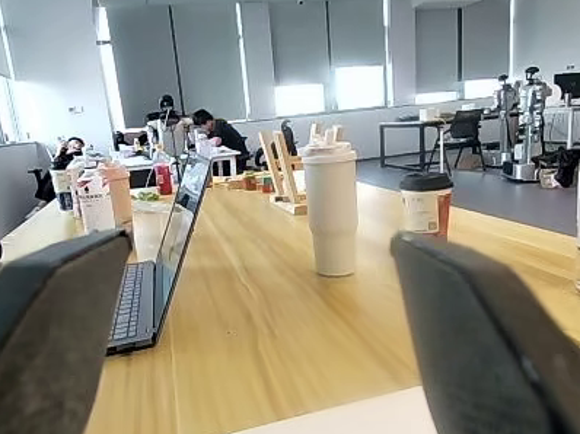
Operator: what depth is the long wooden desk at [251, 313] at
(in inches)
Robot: The depth is 21.7 in.
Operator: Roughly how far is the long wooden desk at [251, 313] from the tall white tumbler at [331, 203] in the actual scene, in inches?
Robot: Close to 7.4 in.
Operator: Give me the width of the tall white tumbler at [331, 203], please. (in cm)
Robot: 7.1 cm wide.
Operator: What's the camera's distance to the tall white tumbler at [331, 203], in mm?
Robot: Maybe 611 mm.
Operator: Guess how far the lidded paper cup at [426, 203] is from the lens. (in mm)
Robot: I'd say 627 mm.
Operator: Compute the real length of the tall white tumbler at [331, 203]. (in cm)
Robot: That's around 22.1 cm.
